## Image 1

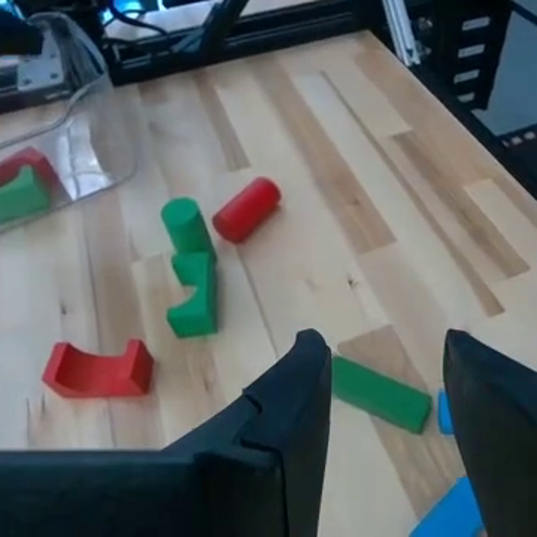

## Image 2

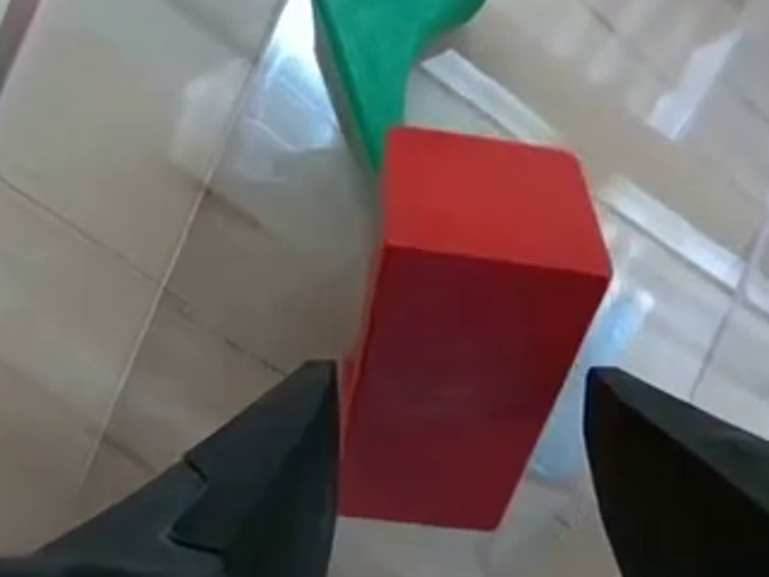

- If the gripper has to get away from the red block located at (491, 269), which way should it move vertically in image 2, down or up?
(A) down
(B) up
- (A) down
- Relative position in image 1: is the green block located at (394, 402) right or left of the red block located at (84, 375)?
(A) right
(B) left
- (A) right
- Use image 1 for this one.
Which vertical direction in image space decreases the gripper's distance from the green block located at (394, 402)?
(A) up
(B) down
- (B) down
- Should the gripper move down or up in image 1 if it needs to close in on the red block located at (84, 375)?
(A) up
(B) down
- (B) down
